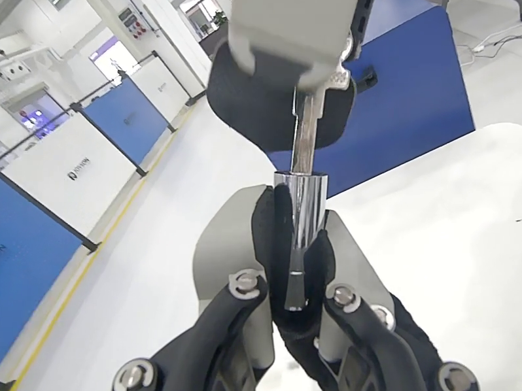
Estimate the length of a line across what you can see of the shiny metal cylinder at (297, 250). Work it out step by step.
Actual span ≈ 4.9 cm
Edge pixels: (294, 310), (301, 173)
Span in the image = √((301 - 294)² + (310 - 173)²) = 137 px
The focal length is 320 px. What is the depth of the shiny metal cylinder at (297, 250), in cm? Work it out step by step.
Depth = focal length × actual span / span in the image = 320 × 4.9 / 137 = 11.4 cm
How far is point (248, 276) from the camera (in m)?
0.090
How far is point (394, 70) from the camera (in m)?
0.540
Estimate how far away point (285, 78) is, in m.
0.082
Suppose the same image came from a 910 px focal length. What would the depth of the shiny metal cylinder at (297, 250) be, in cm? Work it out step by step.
Depth = focal length × actual span / span in the image = 910 × 4.9 / 137 = 32.5 cm
